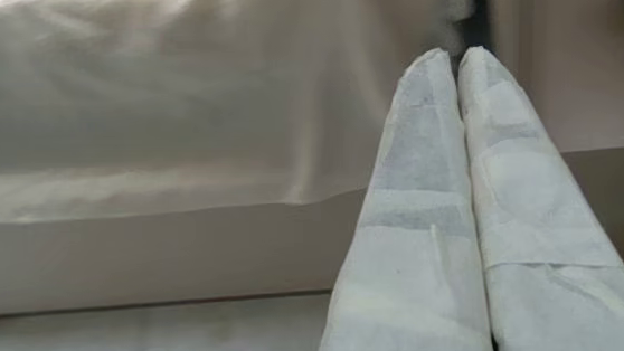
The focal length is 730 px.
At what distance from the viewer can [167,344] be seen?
1161 millimetres

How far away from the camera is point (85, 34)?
0.72 meters

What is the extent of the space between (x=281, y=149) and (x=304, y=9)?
160 mm

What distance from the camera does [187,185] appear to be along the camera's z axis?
794mm

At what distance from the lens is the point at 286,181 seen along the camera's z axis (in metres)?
0.77

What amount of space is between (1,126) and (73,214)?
12.0 cm

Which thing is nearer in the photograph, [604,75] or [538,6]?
[538,6]

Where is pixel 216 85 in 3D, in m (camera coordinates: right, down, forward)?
(-0.093, -0.090, 0.734)

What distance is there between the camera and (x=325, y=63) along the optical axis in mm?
689

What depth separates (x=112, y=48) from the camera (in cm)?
72.7

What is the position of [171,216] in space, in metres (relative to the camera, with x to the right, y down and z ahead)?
(-0.152, 0.043, 0.836)

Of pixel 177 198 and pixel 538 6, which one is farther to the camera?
pixel 177 198

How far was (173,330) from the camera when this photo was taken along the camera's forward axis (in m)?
1.17

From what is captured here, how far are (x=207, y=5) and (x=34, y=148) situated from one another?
0.28m

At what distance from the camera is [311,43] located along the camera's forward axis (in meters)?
0.68

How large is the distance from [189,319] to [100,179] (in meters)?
0.41

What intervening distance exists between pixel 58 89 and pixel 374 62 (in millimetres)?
331

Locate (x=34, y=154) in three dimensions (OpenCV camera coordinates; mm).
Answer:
(-300, -25, 833)

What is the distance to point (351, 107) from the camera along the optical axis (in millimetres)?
712

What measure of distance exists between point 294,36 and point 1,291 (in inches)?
25.98
